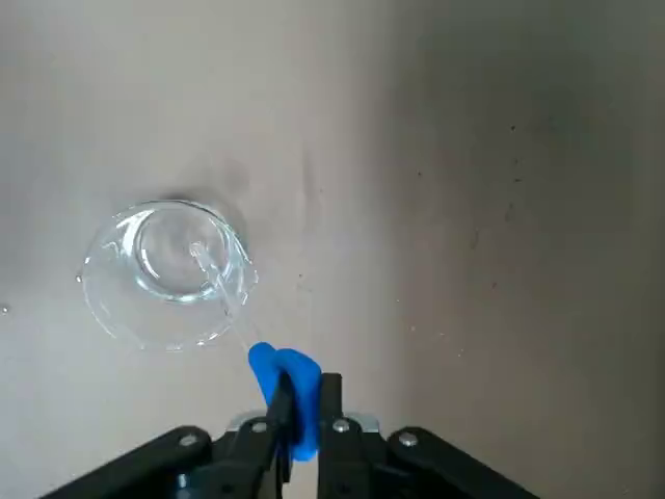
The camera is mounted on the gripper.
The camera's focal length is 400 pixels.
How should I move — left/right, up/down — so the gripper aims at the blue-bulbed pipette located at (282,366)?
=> 11 mm to the left, 12 mm up
